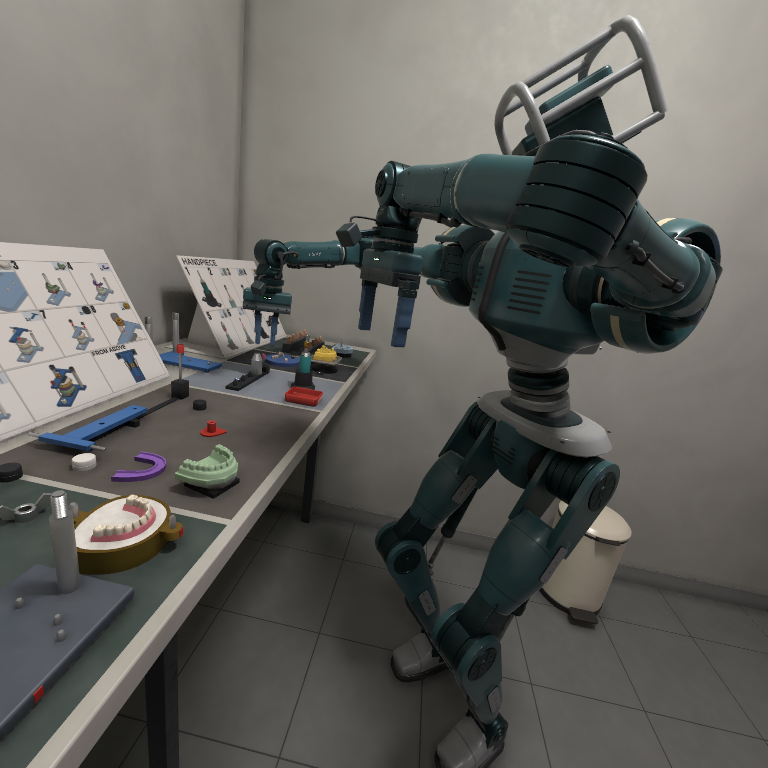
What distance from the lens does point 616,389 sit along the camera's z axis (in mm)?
1446

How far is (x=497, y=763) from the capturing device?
37.79 inches

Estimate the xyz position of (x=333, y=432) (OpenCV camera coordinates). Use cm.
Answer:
(-21.9, 21.0, 165.1)

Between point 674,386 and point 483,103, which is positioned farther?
point 674,386

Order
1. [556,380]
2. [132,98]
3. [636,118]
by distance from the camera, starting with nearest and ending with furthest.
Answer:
1. [556,380]
2. [132,98]
3. [636,118]

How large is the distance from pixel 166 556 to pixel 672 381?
1655 millimetres

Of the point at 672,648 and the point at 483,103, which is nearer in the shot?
the point at 483,103

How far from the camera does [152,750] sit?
0.765 meters

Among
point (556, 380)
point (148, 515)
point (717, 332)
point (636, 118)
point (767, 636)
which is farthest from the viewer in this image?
point (767, 636)

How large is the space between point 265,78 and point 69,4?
0.695 meters

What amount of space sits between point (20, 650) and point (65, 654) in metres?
0.032

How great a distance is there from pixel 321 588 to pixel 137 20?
1693 mm

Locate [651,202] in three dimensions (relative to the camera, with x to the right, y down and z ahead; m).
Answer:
(0.887, -0.602, 1.265)

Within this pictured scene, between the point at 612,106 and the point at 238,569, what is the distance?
2.020 meters

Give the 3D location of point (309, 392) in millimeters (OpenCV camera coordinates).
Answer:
(-176, 20, 903)

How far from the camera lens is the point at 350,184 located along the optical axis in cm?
136.9

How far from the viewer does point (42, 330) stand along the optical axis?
0.650 metres

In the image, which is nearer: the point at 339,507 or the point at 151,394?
the point at 151,394

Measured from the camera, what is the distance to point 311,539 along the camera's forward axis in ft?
5.299

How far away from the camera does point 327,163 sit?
1.359m

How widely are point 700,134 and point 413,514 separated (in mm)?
1462

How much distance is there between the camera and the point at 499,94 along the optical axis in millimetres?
1237

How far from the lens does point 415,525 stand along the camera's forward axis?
37.48 inches
